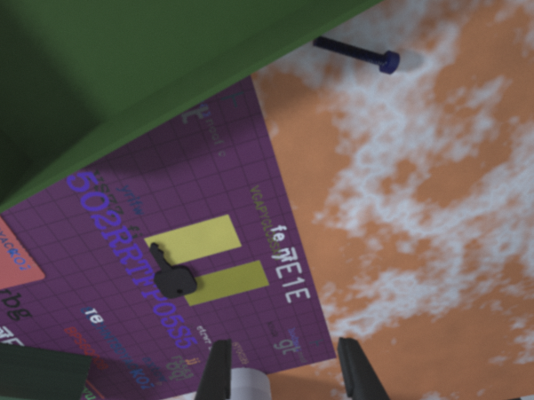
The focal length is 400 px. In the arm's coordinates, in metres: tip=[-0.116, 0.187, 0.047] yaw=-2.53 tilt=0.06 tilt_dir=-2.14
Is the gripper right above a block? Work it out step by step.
Block: pixel (22, 374)
Going straight down, the gripper lands at: (255, 168)
Gap right in the image ≈ -0.149 m
Gap up in the image ≈ -0.132 m
Image right, in the arm's axes = (cos(yaw), sin(yaw)) = (cos(-2.53), sin(-2.53)) = (-0.819, -0.574)
Image up, in the arm's axes = (-sin(yaw), cos(yaw)) = (0.574, -0.819)
Move = gap right * image right + gap up * image up = -0.149 * (-0.819, -0.574) + (-0.132) * (0.574, -0.819) = (0.046, 0.194) m
Goal = tip + move = (-0.116, 0.187) + (0.046, 0.194) = (-0.070, 0.381) m
Length of the move = sqrt(0.046^2 + 0.194^2) = 0.199 m
Lined up (within 0.02 m)? 0.199 >= 0.02, so no
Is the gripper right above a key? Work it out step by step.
Key: pixel (171, 276)
Going straight down, the gripper lands at: (255, 168)
Gap right in the image ≈ -0.049 m
Gap up in the image ≈ -0.070 m
Image right, in the arm's axes = (cos(yaw), sin(yaw)) = (cos(-2.53), sin(-2.53)) = (-0.819, -0.574)
Image up, in the arm's axes = (-sin(yaw), cos(yaw)) = (0.574, -0.819)
Move = gap right * image right + gap up * image up = -0.049 * (-0.819, -0.574) + (-0.070) * (0.574, -0.819) = (0.000, 0.085) m
Goal = tip + move = (-0.116, 0.187) + (0.000, 0.085) = (-0.116, 0.272) m
Length of the move = sqrt(0.000^2 + 0.085^2) = 0.085 m
Lined up (within 0.02 m)? 0.085 >= 0.02, so no
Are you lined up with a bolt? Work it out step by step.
Bolt: pixel (361, 53)
Going straight down, the gripper lands at: (255, 168)
Gap right in the image ≈ 0.044 m
Gap up in the image ≈ 0.057 m
Image right, in the arm's axes = (cos(yaw), sin(yaw)) = (cos(-2.53), sin(-2.53)) = (-0.819, -0.574)
Image up, in the arm's axes = (-sin(yaw), cos(yaw)) = (0.574, -0.819)
Move = gap right * image right + gap up * image up = 0.044 * (-0.819, -0.574) + 0.057 * (0.574, -0.819) = (-0.003, -0.072) m
Goal = tip + move = (-0.116, 0.187) + (-0.003, -0.072) = (-0.119, 0.115) m
Length of the move = sqrt((-0.003)^2 + (-0.072)^2) = 0.072 m
Lined up (within 0.02 m)? 0.072 >= 0.02, so no
